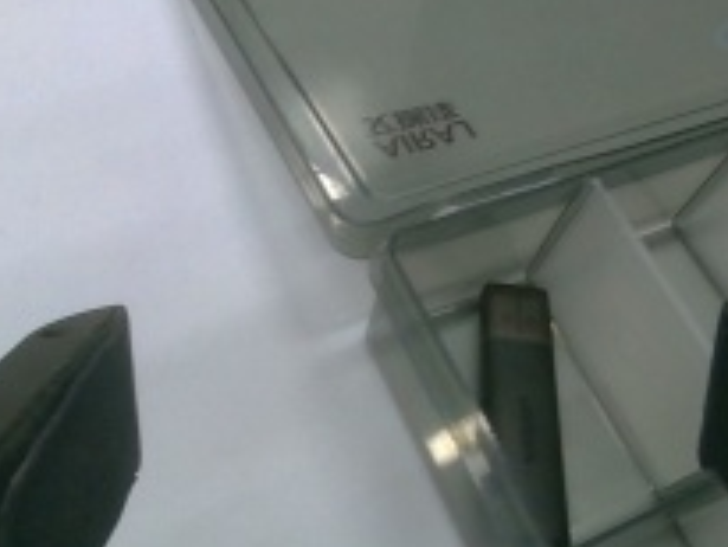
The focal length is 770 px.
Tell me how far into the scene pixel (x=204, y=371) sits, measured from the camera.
around 172 millimeters
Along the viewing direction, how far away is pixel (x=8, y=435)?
around 67 millimeters
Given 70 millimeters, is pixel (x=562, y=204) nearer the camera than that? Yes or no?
no
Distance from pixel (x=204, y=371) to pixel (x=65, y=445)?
around 96 millimeters
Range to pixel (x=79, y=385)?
around 80 millimeters
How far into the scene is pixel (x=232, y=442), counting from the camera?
around 165 millimeters
